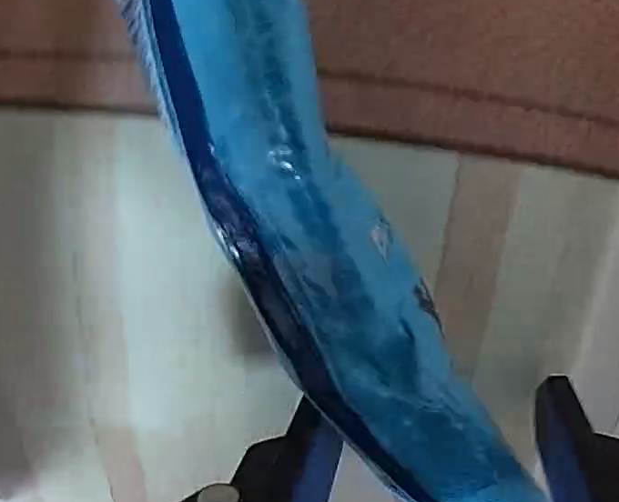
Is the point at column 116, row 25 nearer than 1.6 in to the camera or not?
No.
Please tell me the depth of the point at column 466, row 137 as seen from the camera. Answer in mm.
Its depth is about 102 mm.
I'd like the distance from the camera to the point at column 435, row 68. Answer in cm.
Estimated at 9.7 cm.
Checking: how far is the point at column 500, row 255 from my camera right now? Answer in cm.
It's 11.0 cm away.
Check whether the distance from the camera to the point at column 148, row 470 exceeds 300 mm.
No.
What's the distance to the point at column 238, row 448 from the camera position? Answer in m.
Approximately 0.132 m.
